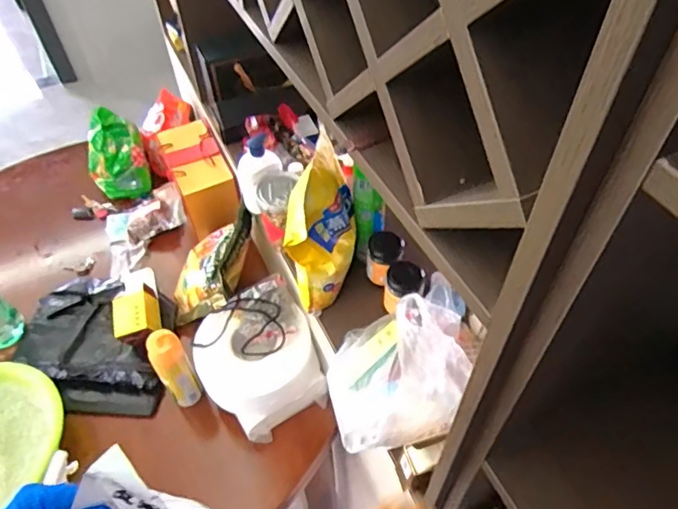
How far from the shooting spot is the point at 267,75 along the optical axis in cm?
125.2

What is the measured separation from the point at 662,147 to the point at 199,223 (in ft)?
4.020

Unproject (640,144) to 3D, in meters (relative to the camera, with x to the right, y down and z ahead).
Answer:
(0.136, -0.050, 0.235)

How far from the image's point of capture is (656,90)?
0.218 metres

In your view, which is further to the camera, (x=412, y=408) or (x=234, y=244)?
(x=234, y=244)

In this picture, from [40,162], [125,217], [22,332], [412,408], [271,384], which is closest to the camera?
[412,408]

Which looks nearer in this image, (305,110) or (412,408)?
(412,408)

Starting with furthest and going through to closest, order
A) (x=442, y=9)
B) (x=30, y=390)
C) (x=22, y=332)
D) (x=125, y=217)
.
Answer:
1. (x=125, y=217)
2. (x=22, y=332)
3. (x=30, y=390)
4. (x=442, y=9)

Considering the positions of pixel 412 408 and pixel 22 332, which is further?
pixel 22 332

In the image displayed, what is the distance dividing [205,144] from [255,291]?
48.3 centimetres

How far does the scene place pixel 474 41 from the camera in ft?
0.943

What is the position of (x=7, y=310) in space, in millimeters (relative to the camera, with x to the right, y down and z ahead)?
(-747, 125, 1187)

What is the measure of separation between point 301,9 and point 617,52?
1.173 ft

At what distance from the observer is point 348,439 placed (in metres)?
0.806

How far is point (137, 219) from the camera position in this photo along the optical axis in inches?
54.59

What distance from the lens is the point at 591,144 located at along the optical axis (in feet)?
0.788

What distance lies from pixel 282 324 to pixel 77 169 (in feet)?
3.133

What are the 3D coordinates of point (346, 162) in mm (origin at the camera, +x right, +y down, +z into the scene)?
(14, -182, 1029)

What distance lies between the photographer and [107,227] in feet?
4.784

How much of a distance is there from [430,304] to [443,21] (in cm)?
56.1

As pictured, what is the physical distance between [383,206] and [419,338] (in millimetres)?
263

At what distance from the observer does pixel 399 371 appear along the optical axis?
0.806 meters

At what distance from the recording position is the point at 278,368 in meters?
1.003
